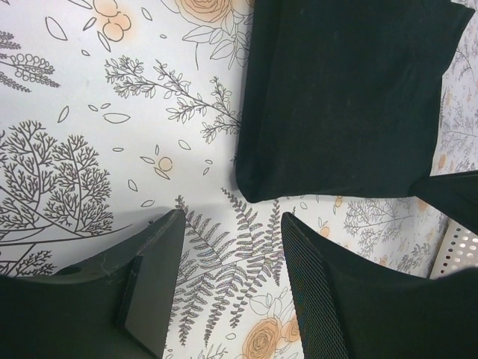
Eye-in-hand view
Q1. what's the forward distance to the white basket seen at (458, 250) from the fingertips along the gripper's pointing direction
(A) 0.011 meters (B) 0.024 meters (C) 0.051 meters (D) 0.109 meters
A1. (D) 0.109 meters

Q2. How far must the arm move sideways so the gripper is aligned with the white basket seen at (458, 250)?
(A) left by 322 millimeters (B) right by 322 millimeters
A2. (B) right by 322 millimeters

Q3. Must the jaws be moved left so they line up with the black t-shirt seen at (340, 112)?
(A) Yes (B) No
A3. (B) No

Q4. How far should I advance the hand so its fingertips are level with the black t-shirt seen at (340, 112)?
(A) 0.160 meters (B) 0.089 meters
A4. (B) 0.089 meters

